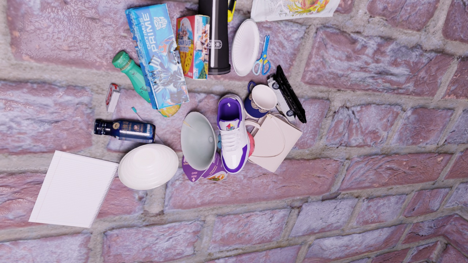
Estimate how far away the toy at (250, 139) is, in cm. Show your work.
Opposite edges: (218, 135), (255, 146)
Real size ≈ 12.2 cm
Size in the image = √((255 - 218)² + (146 - 135)²) = 39 px
Focal length ≈ 340 px
Depth = focal length · real size / size in the image = 340 · 12.2 / 39 = 106.4 cm
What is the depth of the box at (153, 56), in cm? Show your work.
Opposite edges: (145, 6), (171, 106)
Real size ≈ 25.0 cm
Size in the image = √((171 - 145)² + (106 - 6)²) = 103 px
Depth = focal length · real size / size in the image = 340 · 25.0 / 103 = 82.5 cm
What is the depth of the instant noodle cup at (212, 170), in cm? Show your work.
Opposite edges: (183, 170), (223, 165)
Real size ≈ 13.0 cm
Size in the image = √((223 - 183)² + (170 - 165)²) = 40 px
Depth = focal length · real size / size in the image = 340 · 13.0 / 40 = 110.5 cm
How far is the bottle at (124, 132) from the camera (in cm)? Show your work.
Opposite edges: (94, 125), (155, 134)
Real size ≈ 16.8 cm
Size in the image = √((155 - 94)² + (134 - 125)²) = 62 px
Depth = focal length · real size / size in the image = 340 · 16.8 / 62 = 92.1 cm
